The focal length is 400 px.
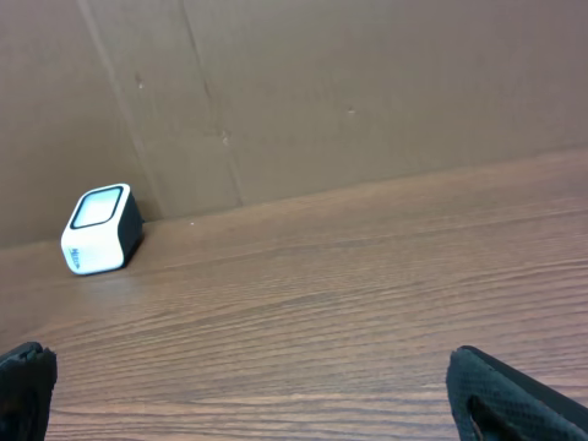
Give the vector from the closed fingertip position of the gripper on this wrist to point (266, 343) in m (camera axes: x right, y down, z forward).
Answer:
(-0.017, 0.078, 0.267)

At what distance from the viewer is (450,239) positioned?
1.466ft

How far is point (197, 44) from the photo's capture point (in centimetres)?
54.6

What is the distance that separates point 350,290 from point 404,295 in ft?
0.17

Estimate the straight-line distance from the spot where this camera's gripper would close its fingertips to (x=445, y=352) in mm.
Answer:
262

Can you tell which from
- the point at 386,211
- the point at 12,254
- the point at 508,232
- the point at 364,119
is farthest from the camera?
the point at 12,254

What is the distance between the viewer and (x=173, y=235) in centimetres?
61.0

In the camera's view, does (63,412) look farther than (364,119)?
No

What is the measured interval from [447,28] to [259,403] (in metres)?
0.49

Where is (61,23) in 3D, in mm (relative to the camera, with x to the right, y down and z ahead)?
(-336, -285, 542)

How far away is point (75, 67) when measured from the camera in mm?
571

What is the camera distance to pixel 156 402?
1.065 feet

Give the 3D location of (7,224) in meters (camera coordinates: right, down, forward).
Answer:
(-0.556, 0.008, 0.721)

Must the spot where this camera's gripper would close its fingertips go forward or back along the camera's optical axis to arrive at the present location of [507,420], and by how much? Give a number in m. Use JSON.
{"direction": "back", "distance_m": 0.017}

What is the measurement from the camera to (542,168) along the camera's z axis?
545 millimetres

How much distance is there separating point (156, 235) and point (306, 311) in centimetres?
33.9

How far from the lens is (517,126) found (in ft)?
1.87

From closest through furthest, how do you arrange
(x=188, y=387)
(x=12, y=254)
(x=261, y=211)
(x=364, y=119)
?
1. (x=188, y=387)
2. (x=364, y=119)
3. (x=261, y=211)
4. (x=12, y=254)

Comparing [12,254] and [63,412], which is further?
[12,254]

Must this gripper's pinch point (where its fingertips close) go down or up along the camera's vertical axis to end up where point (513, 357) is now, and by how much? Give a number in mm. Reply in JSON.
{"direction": "down", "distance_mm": 64}

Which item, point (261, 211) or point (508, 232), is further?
point (261, 211)

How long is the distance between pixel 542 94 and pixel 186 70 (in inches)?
19.01

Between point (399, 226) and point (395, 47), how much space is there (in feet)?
0.78

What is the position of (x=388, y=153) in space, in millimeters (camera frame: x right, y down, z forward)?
(138, -99, 600)

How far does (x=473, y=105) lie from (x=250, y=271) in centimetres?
37.6

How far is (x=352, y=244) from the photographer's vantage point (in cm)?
48.1

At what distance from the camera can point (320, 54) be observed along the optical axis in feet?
1.78
